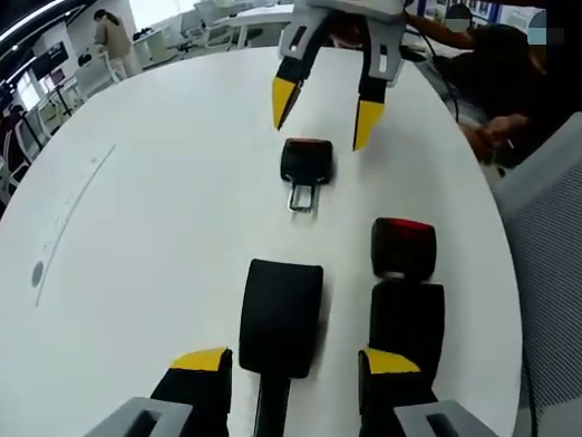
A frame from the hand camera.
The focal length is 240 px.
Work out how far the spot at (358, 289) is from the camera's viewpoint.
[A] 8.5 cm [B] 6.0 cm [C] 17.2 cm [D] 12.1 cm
[C]
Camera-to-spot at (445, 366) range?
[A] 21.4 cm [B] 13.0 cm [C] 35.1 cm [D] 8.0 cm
[B]
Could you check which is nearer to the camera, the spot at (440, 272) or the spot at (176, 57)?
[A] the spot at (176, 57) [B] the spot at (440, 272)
[B]
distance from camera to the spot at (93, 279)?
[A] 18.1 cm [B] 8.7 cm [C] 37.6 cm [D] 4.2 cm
[A]
